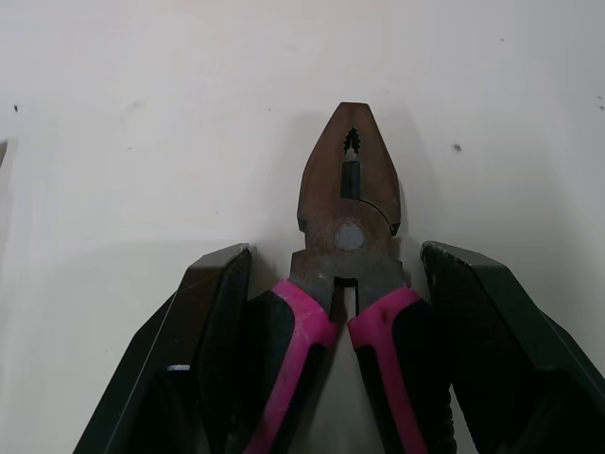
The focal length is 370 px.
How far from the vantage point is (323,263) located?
0.087 m

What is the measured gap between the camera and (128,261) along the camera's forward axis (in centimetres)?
10.7

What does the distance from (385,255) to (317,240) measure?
0.017m

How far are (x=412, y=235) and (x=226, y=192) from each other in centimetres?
5.6

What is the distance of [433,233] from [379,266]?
0.025 meters

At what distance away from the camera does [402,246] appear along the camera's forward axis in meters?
0.099

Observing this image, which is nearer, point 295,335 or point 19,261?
point 295,335

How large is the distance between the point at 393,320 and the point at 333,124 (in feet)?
0.205

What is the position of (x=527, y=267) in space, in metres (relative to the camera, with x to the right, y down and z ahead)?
(0.061, 0.011, 0.100)

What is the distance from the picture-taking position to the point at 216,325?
6.6cm

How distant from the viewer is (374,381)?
7.2 cm

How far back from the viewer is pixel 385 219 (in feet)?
0.309

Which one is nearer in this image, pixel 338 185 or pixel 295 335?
pixel 295 335

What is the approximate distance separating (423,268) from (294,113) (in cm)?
6.5

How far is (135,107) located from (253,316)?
0.097m

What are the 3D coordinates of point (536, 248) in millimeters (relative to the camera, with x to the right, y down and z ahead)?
(66, 6, 104)

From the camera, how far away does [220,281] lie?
0.072m

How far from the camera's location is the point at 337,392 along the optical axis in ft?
0.293

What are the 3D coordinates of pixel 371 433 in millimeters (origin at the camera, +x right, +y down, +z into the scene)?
(16, 48, 86)

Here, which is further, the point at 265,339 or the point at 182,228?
the point at 182,228

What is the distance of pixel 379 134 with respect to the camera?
110 mm
